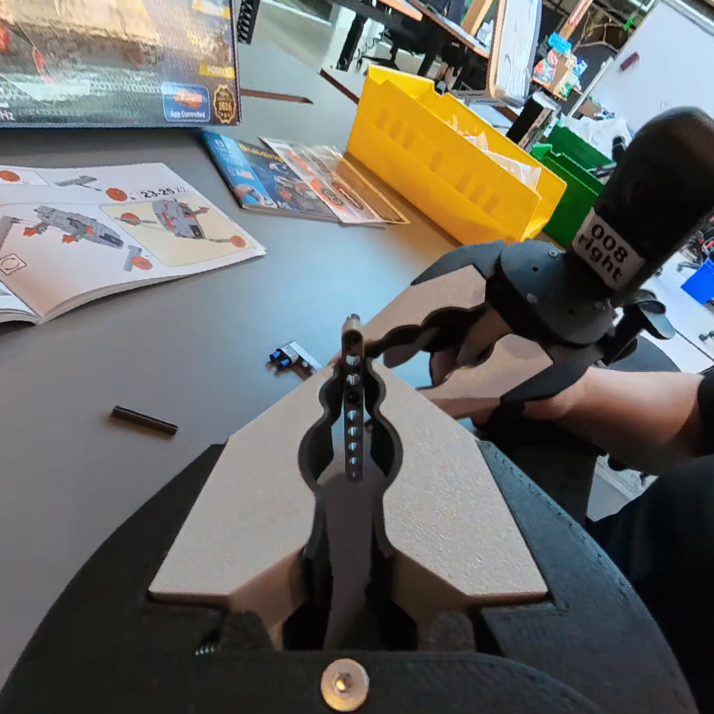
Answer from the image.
Need depth of the spot at (622, 109) from the camera. (in centimeters) Digits only.
Answer:
328.2
how far away is the spot at (622, 109) from the spot at (684, 12)
(in centimeters) Digits only.
Answer:
56.6
If I'm looking through this camera, how far away is the spot at (602, 505), in centimeters? Digits only.
Answer:
48.3
What's the range from the camera to the spot at (684, 12), in centimeters? Digits only.
Answer:
300.6
the depth at the spot at (532, 229), in centimeters? Digits only.
Answer:
63.1
From this vantage point, how far off is the spot at (379, 643), in centimeters? Digits only.
Answer:
16.6
Of the spot at (6, 42) and the spot at (120, 373), which sits deeper in the scene?
Answer:
spot at (6, 42)
Distance between the spot at (532, 229) and the spot at (379, 643) please
(in centimeters) Digits only.
Answer:
61.5
